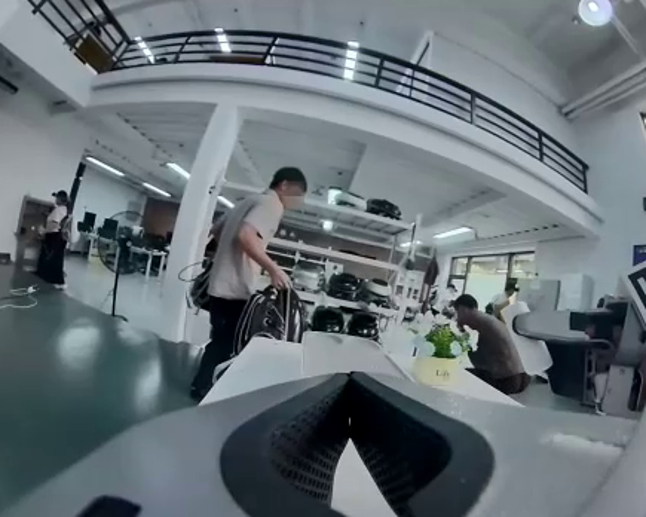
### What's the distance to the spot located at 354,357 from the camera position, in m?
approx. 0.49 m

### Estimate the camera's range to the flower pot located at 438,364. I need it in m.
approx. 0.50 m

### Estimate depth: pixel 250,100. I need it in m.
approx. 1.92 m

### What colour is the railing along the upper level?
Black

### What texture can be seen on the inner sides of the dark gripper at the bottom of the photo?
The inner sides have a grid-like pattern of small holes or bumps.

### distance from camera to pixel 184,257, in m?
approx. 1.87 m

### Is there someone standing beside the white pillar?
Yes, someone is standing there.

